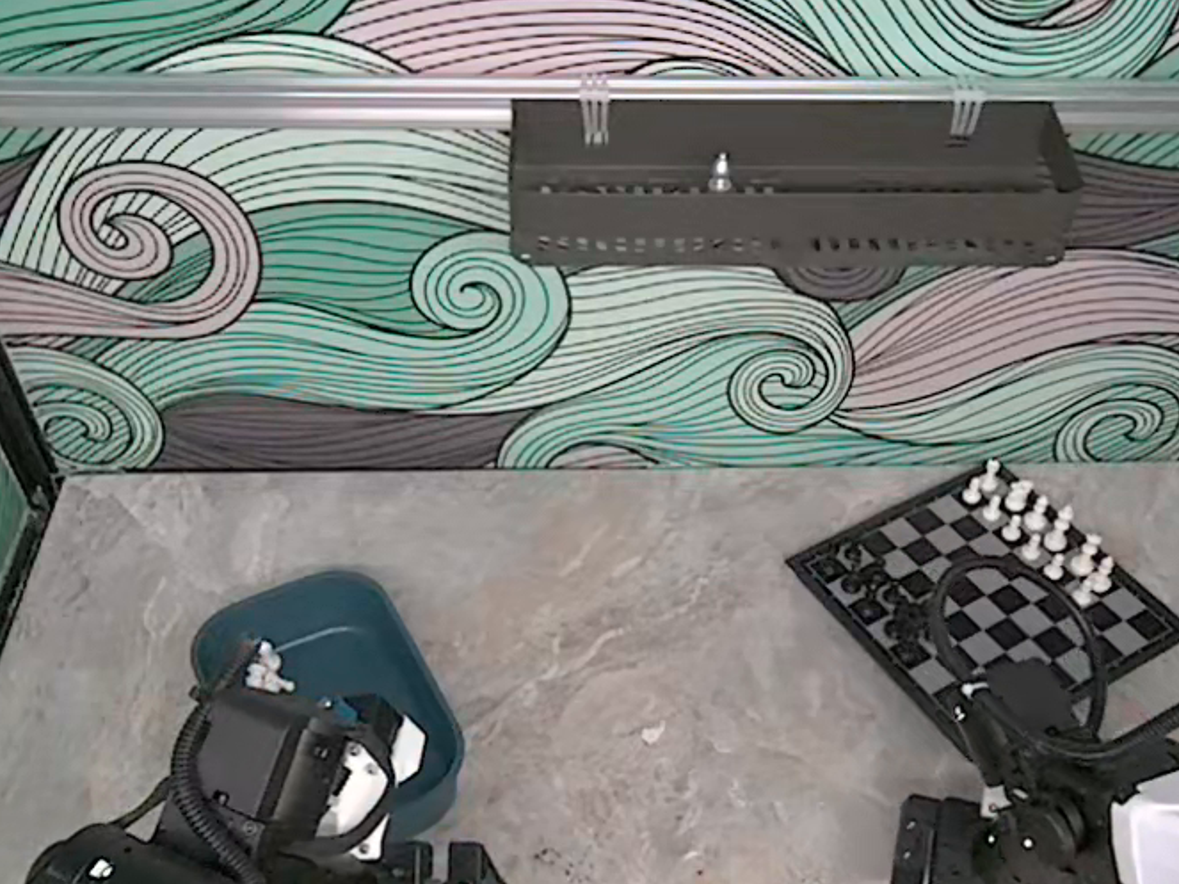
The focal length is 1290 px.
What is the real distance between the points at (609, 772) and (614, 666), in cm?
10.4
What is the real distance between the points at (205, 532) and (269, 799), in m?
0.680
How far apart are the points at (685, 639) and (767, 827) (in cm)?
19.3
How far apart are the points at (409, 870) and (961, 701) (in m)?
0.345
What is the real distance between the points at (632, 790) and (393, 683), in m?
0.220
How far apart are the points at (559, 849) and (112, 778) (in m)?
0.362
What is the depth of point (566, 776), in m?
1.035
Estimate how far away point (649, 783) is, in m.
1.030
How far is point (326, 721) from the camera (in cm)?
60.2
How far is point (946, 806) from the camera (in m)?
0.849
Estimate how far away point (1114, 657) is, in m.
1.096
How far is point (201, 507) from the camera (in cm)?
122.6
